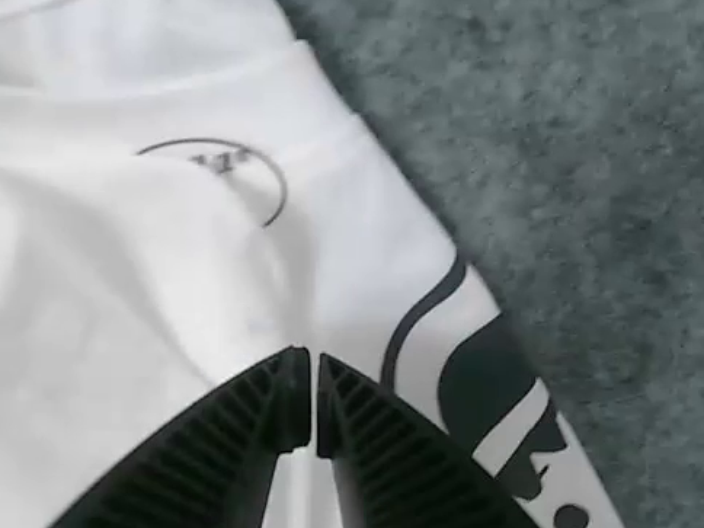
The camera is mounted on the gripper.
distant one of the spot at (461, 185), the spot at (245, 469) = the spot at (461, 185)
distant one of the spot at (466, 512), the spot at (268, 185) = the spot at (268, 185)
distant one of the spot at (444, 44), the spot at (656, 393) = the spot at (656, 393)
distance camera to the spot at (106, 492) = 8.8 centimetres
